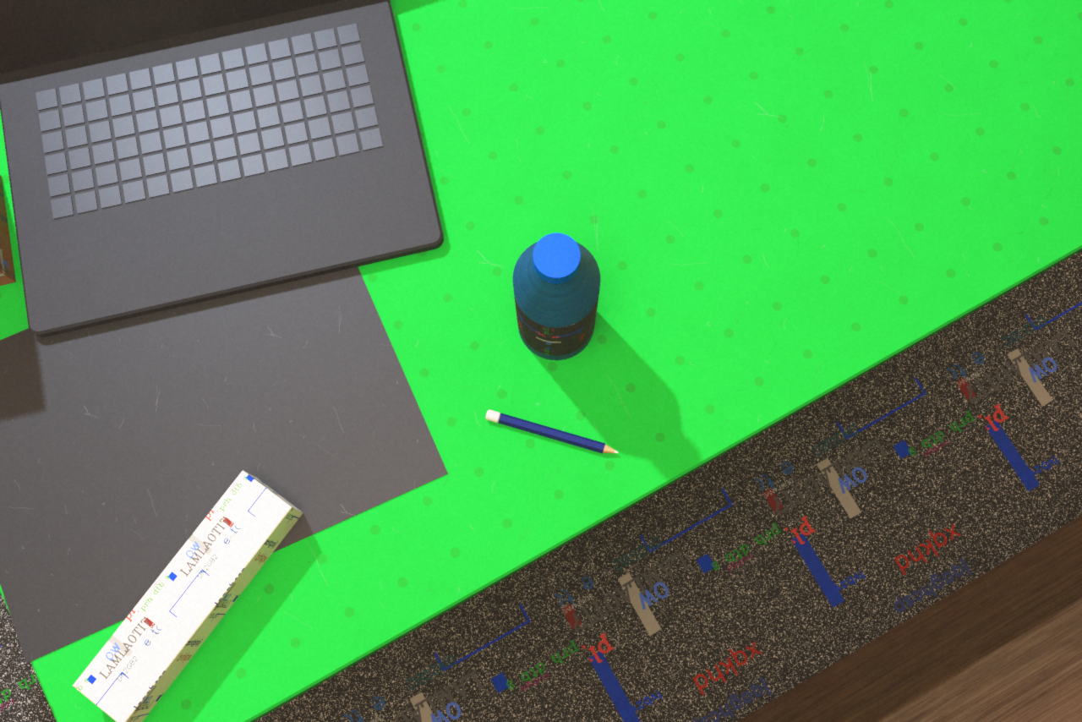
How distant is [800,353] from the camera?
0.854 metres

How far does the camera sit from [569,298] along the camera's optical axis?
2.404 feet

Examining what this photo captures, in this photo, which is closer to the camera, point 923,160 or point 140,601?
point 140,601

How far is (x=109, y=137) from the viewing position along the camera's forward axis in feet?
2.913

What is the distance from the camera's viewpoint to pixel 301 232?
0.868 m

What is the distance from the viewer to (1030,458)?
164.6 centimetres

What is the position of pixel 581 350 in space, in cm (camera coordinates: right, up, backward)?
(3.1, 0.8, -85.3)

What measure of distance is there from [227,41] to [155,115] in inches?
3.35

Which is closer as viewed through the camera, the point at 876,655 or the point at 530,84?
the point at 530,84

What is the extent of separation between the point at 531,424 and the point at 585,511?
0.250 feet

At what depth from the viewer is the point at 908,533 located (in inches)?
63.85

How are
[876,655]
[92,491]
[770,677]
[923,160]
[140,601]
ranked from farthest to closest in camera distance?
[770,677] → [876,655] → [923,160] → [92,491] → [140,601]

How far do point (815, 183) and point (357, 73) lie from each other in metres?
0.376

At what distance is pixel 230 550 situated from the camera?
78.4 centimetres

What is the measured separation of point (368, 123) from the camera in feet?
2.914

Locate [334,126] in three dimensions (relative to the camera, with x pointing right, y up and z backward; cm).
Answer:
(-16.4, 18.7, -88.8)

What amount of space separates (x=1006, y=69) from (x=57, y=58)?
765mm
